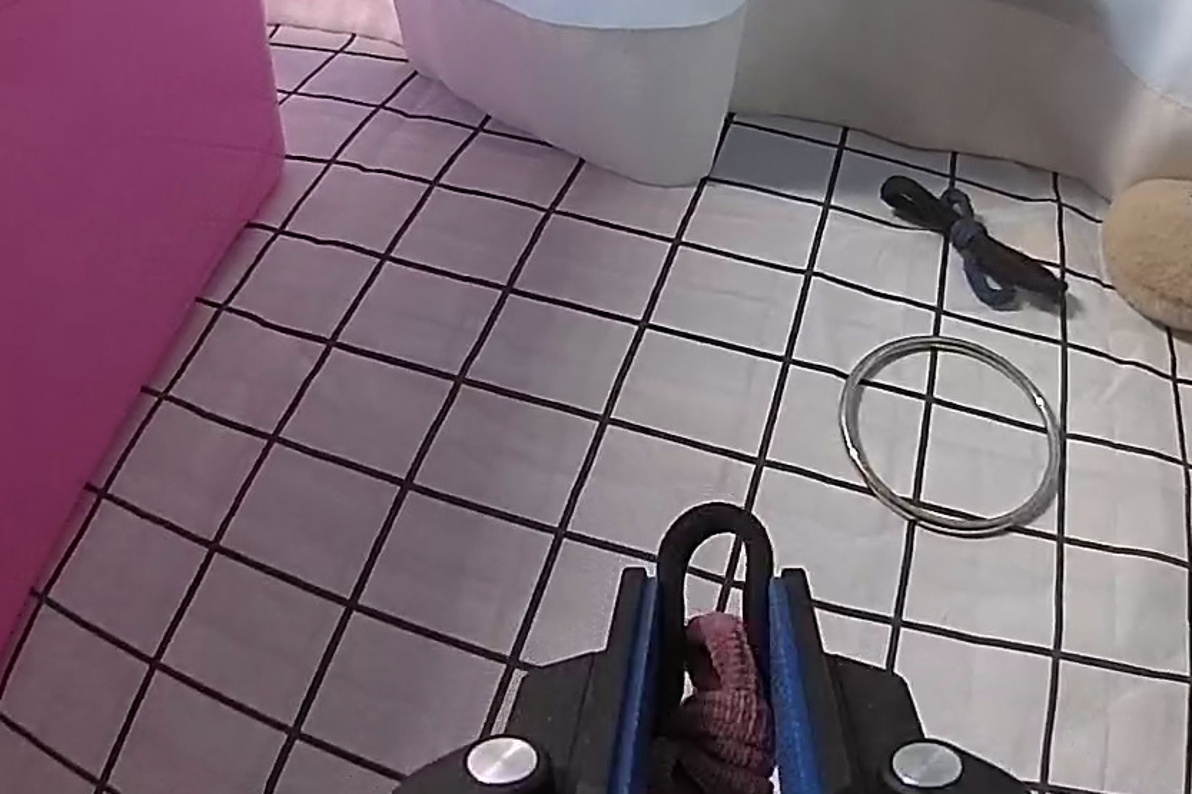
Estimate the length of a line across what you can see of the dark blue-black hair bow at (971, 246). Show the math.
Physical size: about 7.6 cm
Endpoints: (890, 176), (1043, 309)
Size in pixels = sqrt((1043 - 890)^2 + (309 - 176)^2) = 203 px
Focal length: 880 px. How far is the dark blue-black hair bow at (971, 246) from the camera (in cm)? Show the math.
Distance = focal length * physical size / size in pixels = 880 * 7.6 / 203 = 32.9 cm
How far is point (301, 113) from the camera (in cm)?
33.5
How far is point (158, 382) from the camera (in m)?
0.25
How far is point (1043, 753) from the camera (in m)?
0.21
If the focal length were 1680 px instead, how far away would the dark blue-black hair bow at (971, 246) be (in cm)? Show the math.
Distance = focal length * physical size / size in pixels = 1680 * 7.6 / 203 = 62.9 cm
